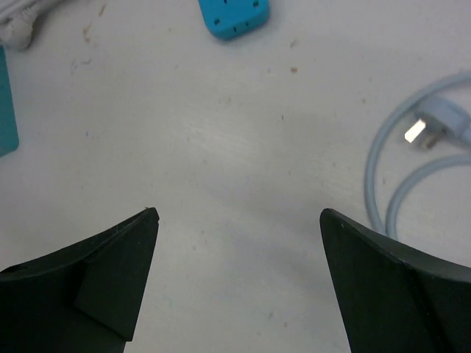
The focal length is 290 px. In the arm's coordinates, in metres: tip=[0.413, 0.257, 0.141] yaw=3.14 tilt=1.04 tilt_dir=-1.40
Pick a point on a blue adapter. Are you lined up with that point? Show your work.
Blue adapter: pixel (234, 15)
Spot straight below the gripper: (279, 218)
Offset right in the image ≈ -0.033 m
Offset up in the image ≈ 0.190 m
Image right, in the arm's axes = (cos(yaw), sin(yaw)) = (cos(3.14), sin(3.14)) = (-1.000, 0.002)
Image up, in the arm's axes = (-sin(yaw), cos(yaw)) = (-0.002, -1.000)
Move = offset right · image right + offset up · image up = -0.033 · (-1.000, 0.002) + 0.190 · (-0.002, -1.000) = (0.033, -0.190) m
Target = tip + move = (0.413, 0.257) + (0.033, -0.190) = (0.446, 0.067) m
Distance to move = √(0.033² + (-0.190)²) = 0.193 m
Lined up (within 0.02 m)? 0.193 ≥ 0.02, so no
